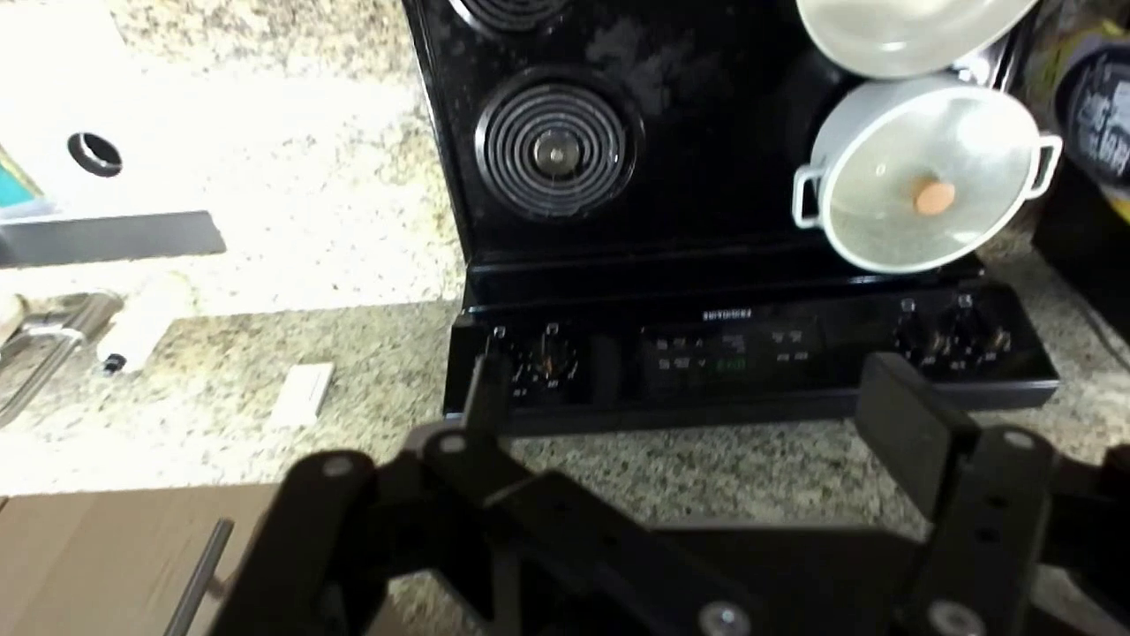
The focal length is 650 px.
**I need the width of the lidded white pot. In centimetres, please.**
Around 24.1 cm, I'd say.

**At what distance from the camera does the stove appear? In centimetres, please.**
Around 93.9 cm.

